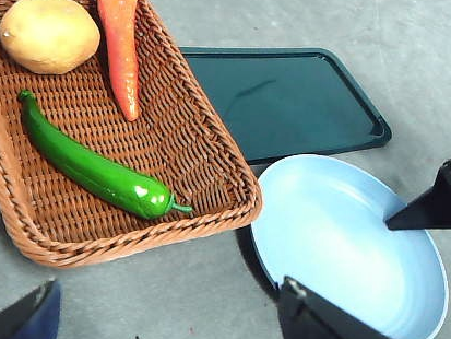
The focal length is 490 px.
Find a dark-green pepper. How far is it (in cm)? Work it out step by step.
Pixel: (99, 168)
Edge pixels: (22, 115), (165, 214)
Apparent size = sqrt((165 - 22)^2 + (214 - 115)^2) = 174 px
Real size ≈ 14.1 cm
Distance from the camera = focal length * real size / apparent size = 490 * 14.1 / 174 = 39.7 cm
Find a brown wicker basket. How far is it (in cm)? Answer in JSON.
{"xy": [142, 244], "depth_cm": 32.4}
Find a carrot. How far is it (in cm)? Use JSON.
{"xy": [118, 35], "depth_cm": 44.5}
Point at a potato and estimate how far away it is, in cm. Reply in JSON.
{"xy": [48, 35], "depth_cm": 40.1}
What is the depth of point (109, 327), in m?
0.35
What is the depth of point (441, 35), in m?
0.83
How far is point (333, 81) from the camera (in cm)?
62.6
